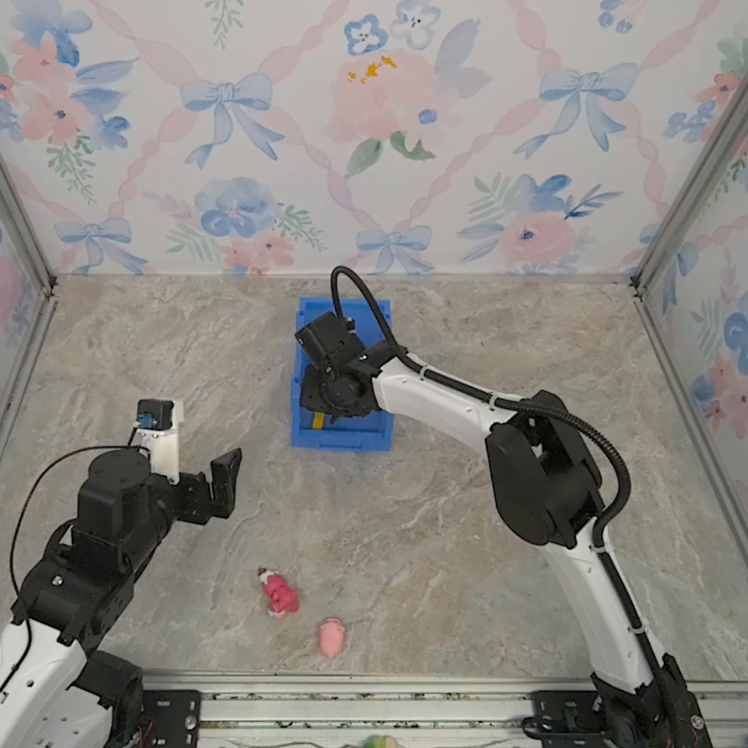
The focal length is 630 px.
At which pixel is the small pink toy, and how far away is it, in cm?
(332, 635), 80.5 cm
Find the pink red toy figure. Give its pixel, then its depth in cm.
(282, 599), 81.9 cm
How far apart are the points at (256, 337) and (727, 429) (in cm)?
80.3
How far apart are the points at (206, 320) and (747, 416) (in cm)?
90.9
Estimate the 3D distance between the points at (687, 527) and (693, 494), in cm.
6.4
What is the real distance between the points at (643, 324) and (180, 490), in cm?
92.1
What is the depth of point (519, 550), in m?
0.90
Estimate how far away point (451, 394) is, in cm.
66.4
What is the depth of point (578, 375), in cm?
108.4
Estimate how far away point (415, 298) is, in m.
1.20
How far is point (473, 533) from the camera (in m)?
0.91
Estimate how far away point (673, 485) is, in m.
0.95
